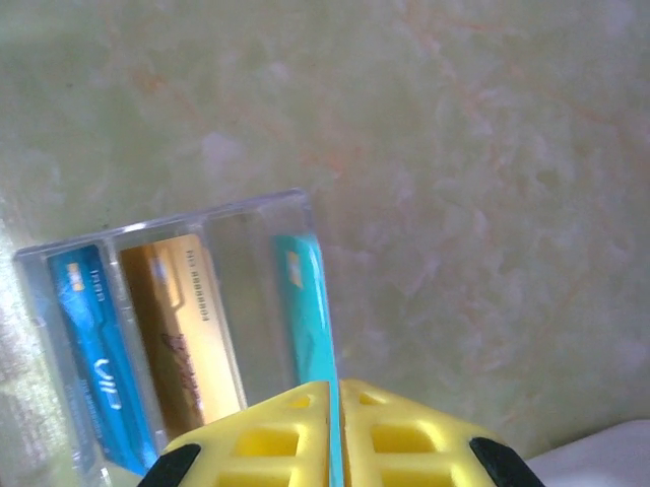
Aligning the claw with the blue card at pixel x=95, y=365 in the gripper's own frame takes 94 mm left and 37 mm down.
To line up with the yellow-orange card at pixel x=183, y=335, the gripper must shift left.
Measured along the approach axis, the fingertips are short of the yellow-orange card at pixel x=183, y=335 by 48 mm.
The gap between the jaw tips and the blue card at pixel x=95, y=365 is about 114 mm.
